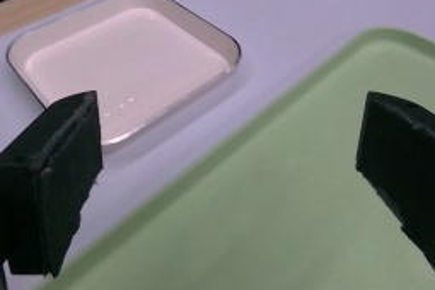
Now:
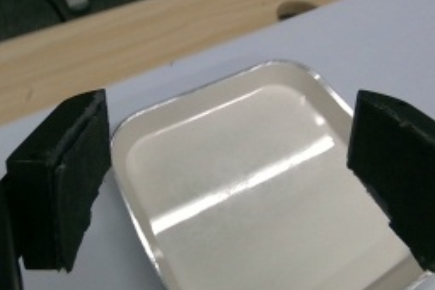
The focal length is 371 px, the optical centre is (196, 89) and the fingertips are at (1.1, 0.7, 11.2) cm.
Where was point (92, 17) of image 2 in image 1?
[3, 3]
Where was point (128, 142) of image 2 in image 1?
[26, 55]
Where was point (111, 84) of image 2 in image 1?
[14, 29]
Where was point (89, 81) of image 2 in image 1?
[1, 38]
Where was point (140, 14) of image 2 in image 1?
out of view
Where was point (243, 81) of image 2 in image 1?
[111, 5]
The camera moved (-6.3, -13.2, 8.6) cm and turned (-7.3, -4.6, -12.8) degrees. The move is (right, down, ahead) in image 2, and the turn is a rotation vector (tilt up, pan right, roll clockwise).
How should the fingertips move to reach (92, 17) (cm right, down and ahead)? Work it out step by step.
Same point in image 1: (3, 3)
Lens distortion: small
With the camera's turn undone = (3, 3) rotated by (7.3, 4.6, 12.8) degrees = (60, -83)
Shift in y = -83 - 17 = -100 px
Pixels from centre = -83 - 89 = -172 px
Depth = (focal length · move down - pixels from centre · move ahead) / shift = (371 · (-13.2) - (-172) · 8.6) / (-100) = (-4897.2 - (-1479.2)) / (-100) = -3418 / (-100) = 34.2 cm
Right of the camera = (x - centre x) · depth / focal length = (92 - 196) · 34.2 / 371 = -9.6 cm
Down from the camera = (y - centre y) · depth / focal length = (17 - 89) · 34.2 / 371 = -6.6 cm
From the fingertips = (right, down, depth) - fingertips = (-9.6, -6.6, 34.2) - (1.1, 0.7, 11.2) = (-10.7, -7.3, 23.0) cm
Would closing now pinch that exact spot? no
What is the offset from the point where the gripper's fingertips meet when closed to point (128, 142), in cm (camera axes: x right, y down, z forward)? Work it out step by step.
Same point in image 1: (26, 55)
Lens distortion: small
With the camera's turn undone = (26, 55) rotated by (7.3, 4.6, 12.8) degrees = (74, -25)
Shift in y = -25 - 142 = -167 px
Pixels from centre = -25 - 89 = -114 px
Depth = (focal length · move down - pixels from centre · move ahead) / shift = (371 · (-13.2) - (-114) · 8.6) / (-167) = (-4897.2 - (-980.4)) / (-167) = -3916.8 / (-167) = 23.5 cm
Right of the camera = (x - centre x) · depth / focal length = (128 - 196) · 23.5 / 371 = -4.3 cm
Down from the camera = (y - centre y) · depth / focal length = (142 - 89) · 23.5 / 371 = 3.4 cm
From the fingertips = (right, down, depth) - fingertips = (-4.3, 3.4, 23.5) - (1.1, 0.7, 11.2) = (-5.4, 2.7, 12.3) cm
Would closing now pinch that exact spot? no
